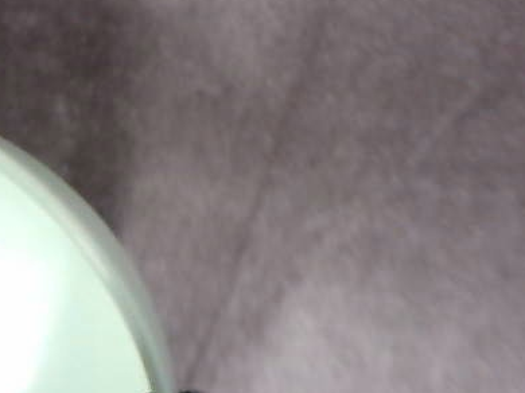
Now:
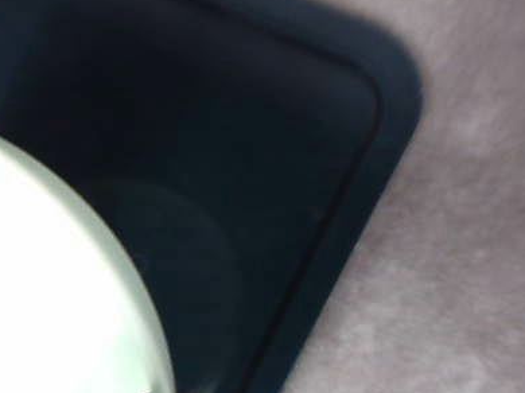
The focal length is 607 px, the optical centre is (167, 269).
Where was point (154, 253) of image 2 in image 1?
out of view
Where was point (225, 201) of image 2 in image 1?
out of view
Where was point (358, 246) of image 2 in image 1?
out of view
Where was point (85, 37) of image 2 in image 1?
out of view
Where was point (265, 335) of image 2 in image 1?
out of view
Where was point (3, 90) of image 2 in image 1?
out of view
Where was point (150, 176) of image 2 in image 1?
out of view
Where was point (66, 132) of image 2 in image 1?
out of view
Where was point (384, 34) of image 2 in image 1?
out of view
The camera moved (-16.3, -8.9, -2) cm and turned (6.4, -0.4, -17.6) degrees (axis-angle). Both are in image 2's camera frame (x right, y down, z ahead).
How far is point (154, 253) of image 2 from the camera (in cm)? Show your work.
Match in image 1: out of view, so can't triangulate
Estimated depth ≈ 20.3 cm
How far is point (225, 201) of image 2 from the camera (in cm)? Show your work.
Match in image 1: out of view, so can't triangulate
Estimated depth ≈ 19.8 cm
